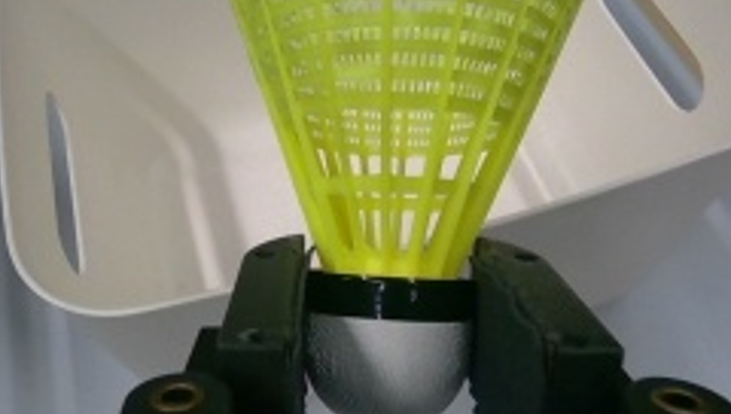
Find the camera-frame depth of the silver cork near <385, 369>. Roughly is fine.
90 mm.
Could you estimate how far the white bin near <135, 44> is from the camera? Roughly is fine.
314 mm.
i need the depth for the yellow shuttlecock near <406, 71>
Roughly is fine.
85 mm.
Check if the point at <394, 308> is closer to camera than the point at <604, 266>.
Yes.
